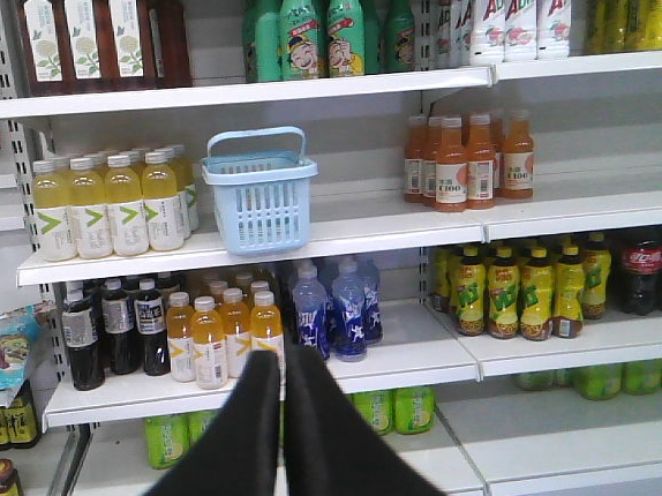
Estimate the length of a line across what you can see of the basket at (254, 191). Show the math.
Physical size: about 16.6 cm
Edge pixels: (213, 195), (309, 186)
Size in pixels = sqrt((309 - 213)^2 + (195 - 186)^2) = 96 px
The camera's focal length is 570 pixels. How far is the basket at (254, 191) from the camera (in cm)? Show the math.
Distance = focal length * physical size / size in pixels = 570 * 16.6 / 96 = 98.6 cm
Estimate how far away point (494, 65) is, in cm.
101.6
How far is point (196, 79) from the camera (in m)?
1.292
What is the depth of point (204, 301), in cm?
111.8
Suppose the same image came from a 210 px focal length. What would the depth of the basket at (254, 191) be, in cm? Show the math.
Distance = focal length * physical size / size in pixels = 210 * 16.6 / 96 = 36.3 cm
